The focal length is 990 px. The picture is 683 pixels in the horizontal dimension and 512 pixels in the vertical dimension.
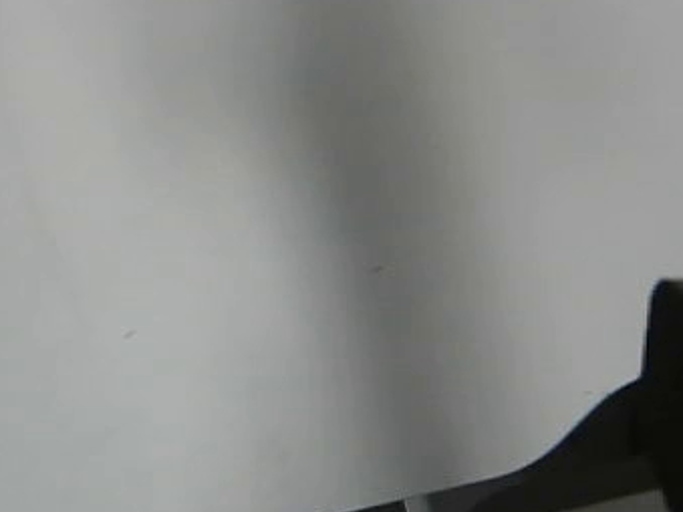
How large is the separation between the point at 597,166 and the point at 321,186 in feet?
0.321

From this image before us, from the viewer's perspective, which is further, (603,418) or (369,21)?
(603,418)

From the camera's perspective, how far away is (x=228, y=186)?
0.345m

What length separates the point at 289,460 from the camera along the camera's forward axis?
36.8 cm

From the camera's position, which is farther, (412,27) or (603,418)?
(603,418)

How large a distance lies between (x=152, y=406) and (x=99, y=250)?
5.9cm

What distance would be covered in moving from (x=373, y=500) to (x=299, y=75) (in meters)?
0.156

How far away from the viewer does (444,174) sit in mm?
350

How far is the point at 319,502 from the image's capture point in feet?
1.223

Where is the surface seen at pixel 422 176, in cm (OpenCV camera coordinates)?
(2.8, -2.8, 35.0)

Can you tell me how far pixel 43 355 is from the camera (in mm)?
353

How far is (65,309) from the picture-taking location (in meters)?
0.350

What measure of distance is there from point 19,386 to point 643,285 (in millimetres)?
224

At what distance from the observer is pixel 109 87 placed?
0.334 metres

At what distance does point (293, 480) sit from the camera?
0.370 meters

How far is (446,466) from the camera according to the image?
0.374m

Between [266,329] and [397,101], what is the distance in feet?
0.305

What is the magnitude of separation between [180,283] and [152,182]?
0.121 feet

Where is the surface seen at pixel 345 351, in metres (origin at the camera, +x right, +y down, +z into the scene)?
(0.001, 0.034, 0.361)

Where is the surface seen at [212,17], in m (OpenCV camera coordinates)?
(-0.044, -0.081, 0.331)
